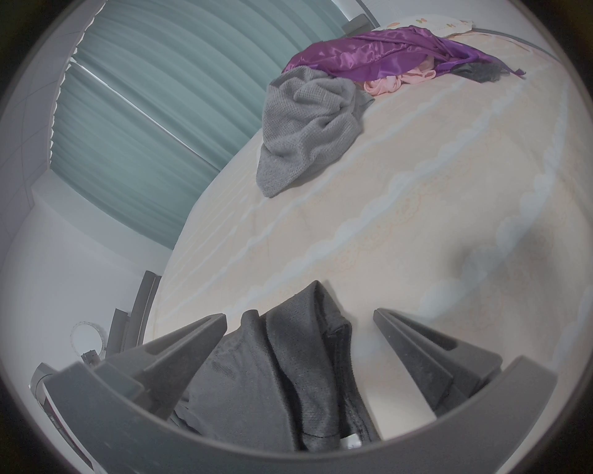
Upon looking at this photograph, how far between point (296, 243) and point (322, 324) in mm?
83

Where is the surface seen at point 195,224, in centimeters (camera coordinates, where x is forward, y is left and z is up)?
(62.1, 44.0, 5.3)

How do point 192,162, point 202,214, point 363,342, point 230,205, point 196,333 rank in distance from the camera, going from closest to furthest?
point 196,333
point 363,342
point 230,205
point 202,214
point 192,162

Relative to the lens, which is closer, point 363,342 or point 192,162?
point 363,342

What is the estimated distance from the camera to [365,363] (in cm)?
7.3

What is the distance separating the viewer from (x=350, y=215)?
0.428 ft

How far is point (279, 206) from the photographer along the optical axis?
0.21 m

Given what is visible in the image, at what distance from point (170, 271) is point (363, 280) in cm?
78.1

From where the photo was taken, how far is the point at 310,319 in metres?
0.10

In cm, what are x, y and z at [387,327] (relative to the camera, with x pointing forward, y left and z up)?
(6.9, -4.7, -4.7)

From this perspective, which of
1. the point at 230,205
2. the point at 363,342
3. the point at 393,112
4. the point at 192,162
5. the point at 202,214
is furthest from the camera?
the point at 192,162

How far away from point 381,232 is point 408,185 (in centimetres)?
4.6

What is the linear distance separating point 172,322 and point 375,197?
0.48 metres

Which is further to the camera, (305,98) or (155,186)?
(155,186)

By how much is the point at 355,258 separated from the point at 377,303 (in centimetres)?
3.5

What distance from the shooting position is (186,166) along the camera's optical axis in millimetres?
1310

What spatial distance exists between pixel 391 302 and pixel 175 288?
54.5 centimetres

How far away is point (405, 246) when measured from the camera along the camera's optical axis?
0.297ft

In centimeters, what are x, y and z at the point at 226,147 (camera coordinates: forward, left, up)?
(124.4, 63.1, 80.6)

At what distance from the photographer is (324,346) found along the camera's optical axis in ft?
0.28

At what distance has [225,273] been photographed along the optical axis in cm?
22.7

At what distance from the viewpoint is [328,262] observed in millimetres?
124

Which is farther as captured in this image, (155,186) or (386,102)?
(155,186)
